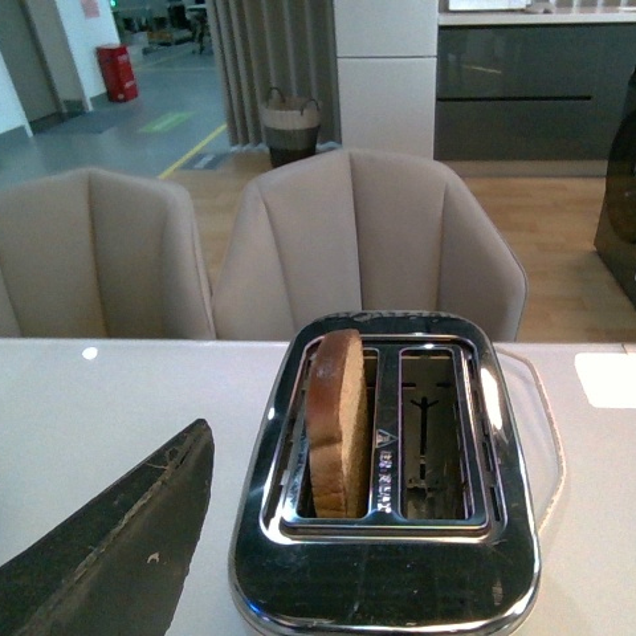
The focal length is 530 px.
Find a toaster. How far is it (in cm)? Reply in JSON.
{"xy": [440, 559], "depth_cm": 23.8}
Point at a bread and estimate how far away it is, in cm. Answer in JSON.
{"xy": [337, 400], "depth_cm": 26.9}
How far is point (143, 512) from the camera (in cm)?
7.5
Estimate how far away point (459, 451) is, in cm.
31.9
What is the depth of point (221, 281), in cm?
78.3
